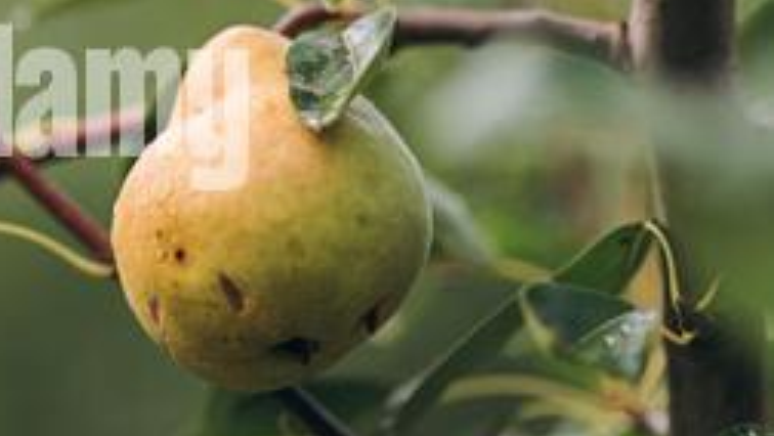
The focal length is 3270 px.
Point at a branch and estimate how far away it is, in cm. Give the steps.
Location: (486, 29)
Opposite edges: (281, 19), (625, 38)
Span in pixels = √((625 - 281)² + (38 - 19)²) = 345 px
Physical span ≈ 8.3 cm
Distance = focal length × physical span / span in pixels = 3270 × 8.3 / 345 = 78.7 cm
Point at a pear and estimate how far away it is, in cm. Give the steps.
Location: (265, 225)
Opposite edges: (256, 29), (274, 388)
Span in pixels = √((274 - 256)² + (388 - 29)²) = 359 px
Physical span ≈ 7.6 cm
Distance = focal length × physical span / span in pixels = 3270 × 7.6 / 359 = 69.2 cm
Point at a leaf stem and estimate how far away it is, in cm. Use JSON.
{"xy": [41, 244], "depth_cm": 77.9}
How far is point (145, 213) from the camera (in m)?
0.701
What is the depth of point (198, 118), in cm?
71.0
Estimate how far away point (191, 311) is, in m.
0.694
